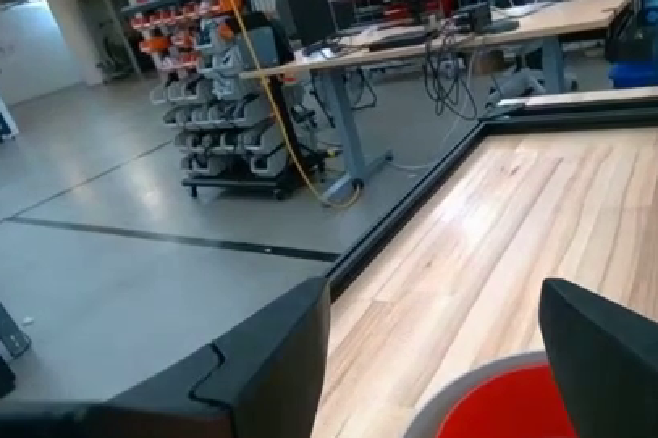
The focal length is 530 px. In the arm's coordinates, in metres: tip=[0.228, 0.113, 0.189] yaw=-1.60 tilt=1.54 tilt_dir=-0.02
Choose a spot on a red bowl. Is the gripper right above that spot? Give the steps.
Red bowl: at (518, 437)
Spot straight below the gripper: below the picture
Offset right in the picture ≈ 0.022 m
Offset up in the picture ≈ 0.122 m
Picture right, in the arm's axes = (cos(yaw), sin(yaw)) = (cos(-1.60), sin(-1.60)) = (-0.029, -1.000)
Picture up, in the arm's axes = (-sin(yaw), cos(yaw)) = (1.000, -0.029)
Move = offset right * picture right + offset up * picture up = 0.022 * (-0.029, -1.000) + 0.122 * (1.000, -0.029) = (0.121, -0.026) m
Goal = tip + move = (0.228, 0.113) + (0.121, -0.026) = (0.349, 0.087) m
Distance to move = sqrt(0.121^2 + (-0.026)^2) = 0.124 m
Lined up (within 0.02 m)? 0.124 >= 0.02, so no
